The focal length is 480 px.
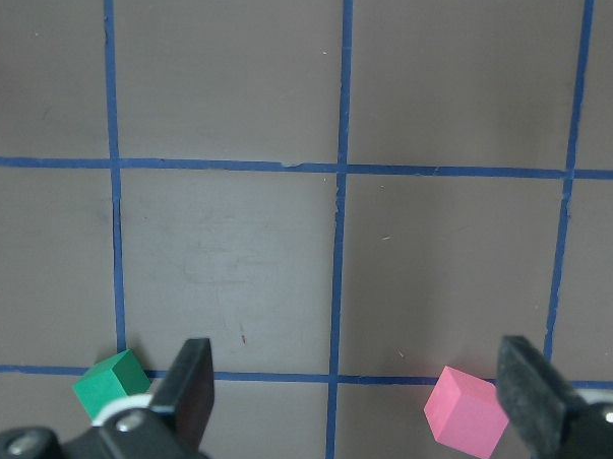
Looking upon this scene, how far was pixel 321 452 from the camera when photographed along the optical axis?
55.1cm

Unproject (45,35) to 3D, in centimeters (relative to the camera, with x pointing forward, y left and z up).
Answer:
(48.3, 26.1, 19.5)

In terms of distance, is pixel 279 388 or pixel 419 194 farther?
pixel 279 388

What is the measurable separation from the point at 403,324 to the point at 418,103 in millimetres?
238

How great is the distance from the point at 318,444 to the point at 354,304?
0.17 metres

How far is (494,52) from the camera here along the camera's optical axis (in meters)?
0.47

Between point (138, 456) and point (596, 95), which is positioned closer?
point (138, 456)

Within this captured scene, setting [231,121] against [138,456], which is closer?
[138,456]

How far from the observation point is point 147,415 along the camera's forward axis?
0.335ft

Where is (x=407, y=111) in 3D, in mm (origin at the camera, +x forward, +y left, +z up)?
(484, -103, 121)

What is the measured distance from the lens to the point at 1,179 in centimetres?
50.8

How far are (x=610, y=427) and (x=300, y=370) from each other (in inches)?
18.28

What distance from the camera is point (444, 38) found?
0.47 metres

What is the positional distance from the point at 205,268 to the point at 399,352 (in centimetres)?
23.3

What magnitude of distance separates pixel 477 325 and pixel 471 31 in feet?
1.01

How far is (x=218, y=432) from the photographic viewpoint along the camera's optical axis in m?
0.55

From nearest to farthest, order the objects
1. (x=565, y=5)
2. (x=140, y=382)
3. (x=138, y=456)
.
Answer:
(x=138, y=456)
(x=565, y=5)
(x=140, y=382)

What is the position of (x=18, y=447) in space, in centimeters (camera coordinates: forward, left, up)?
(9.1, 5.5, -4.1)

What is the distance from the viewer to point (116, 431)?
0.313 feet

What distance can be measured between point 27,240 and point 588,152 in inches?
23.60

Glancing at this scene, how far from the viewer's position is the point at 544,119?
0.48 metres

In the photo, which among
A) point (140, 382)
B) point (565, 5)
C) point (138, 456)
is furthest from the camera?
point (140, 382)

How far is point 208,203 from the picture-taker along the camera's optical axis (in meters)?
0.51
